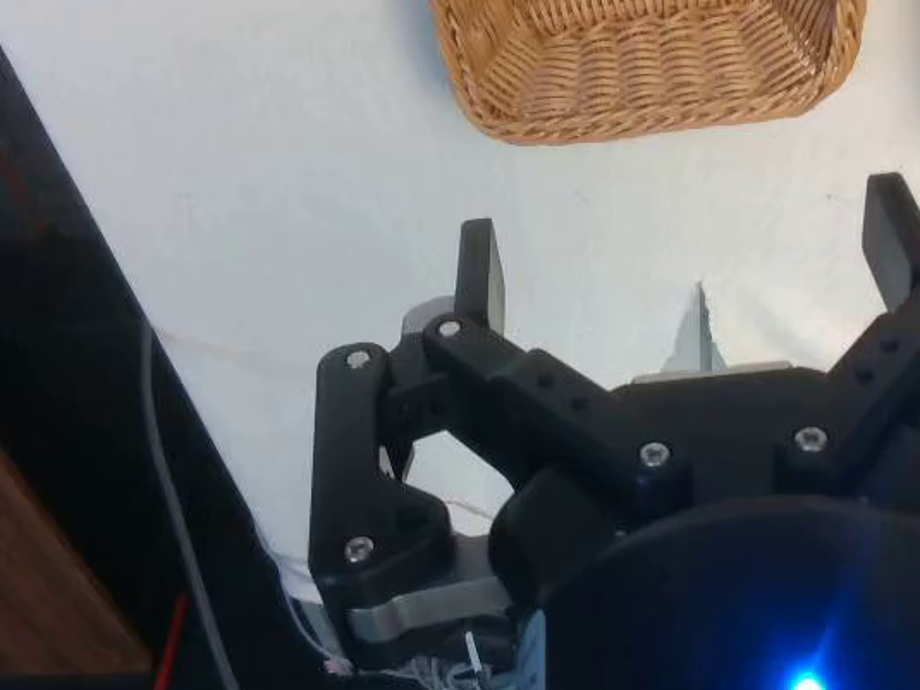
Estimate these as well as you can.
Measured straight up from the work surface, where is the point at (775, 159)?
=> around 0.0 centimeters
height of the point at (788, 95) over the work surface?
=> around 6.3 centimeters
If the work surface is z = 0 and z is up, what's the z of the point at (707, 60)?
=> around 3.6 centimeters
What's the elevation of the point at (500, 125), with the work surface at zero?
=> around 6.2 centimeters
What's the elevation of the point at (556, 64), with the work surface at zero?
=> around 2.7 centimeters
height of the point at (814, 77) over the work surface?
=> around 6.2 centimeters
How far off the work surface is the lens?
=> around 51.6 centimeters
